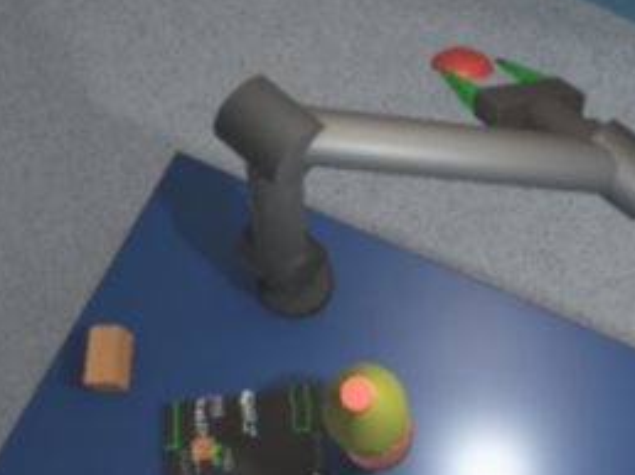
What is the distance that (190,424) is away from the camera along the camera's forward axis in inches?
49.66

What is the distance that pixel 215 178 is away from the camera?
1.381 meters

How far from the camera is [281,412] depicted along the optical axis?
1251 millimetres

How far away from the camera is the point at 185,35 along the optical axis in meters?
2.354

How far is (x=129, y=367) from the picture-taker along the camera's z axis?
4.293 ft

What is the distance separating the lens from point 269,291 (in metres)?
1.283

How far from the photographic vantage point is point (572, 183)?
3.217 feet

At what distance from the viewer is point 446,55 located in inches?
49.26

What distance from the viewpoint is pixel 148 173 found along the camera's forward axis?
225.0cm
